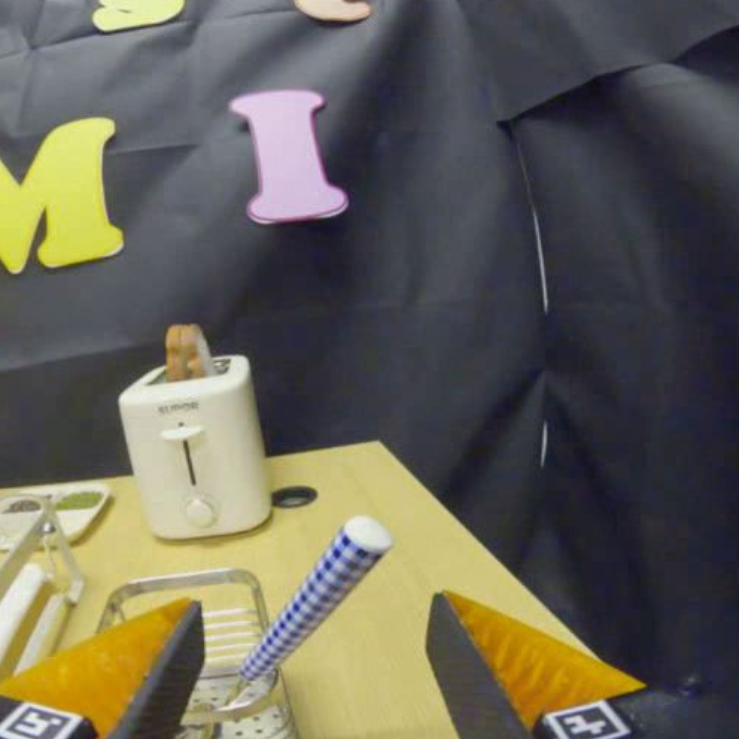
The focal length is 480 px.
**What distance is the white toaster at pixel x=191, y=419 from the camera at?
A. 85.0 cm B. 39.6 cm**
B

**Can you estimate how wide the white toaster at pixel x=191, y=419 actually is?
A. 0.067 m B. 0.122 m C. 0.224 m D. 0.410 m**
B

